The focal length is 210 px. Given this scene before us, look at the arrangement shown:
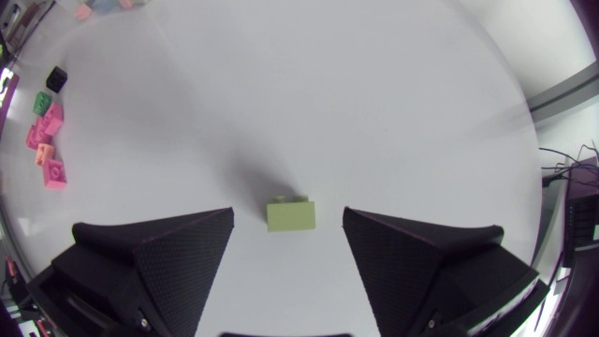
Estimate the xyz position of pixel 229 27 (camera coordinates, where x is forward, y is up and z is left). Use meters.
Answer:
(0.190, 0.139, 0.065)

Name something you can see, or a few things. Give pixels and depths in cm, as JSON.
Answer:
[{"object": "lone lime brick", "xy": [291, 214], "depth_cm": 13.3}]

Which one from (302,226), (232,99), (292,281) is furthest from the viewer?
(232,99)

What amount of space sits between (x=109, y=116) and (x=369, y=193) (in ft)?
0.893

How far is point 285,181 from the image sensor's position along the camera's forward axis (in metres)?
0.168

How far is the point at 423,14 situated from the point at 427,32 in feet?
0.150

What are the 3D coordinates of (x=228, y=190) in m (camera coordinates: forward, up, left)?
(0.163, -0.026, 0.049)

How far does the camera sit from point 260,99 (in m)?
0.178

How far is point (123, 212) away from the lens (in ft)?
0.494

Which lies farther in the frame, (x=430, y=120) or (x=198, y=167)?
(x=430, y=120)

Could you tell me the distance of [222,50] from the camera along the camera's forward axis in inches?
7.26

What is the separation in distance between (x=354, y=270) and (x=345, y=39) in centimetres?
22.5

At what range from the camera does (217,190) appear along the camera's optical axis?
0.532 ft

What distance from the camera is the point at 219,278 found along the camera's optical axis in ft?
0.491

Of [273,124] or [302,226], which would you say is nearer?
[302,226]

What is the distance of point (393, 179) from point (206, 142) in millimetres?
165

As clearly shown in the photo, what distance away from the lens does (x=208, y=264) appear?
3.05 inches

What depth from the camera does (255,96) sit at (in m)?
0.178
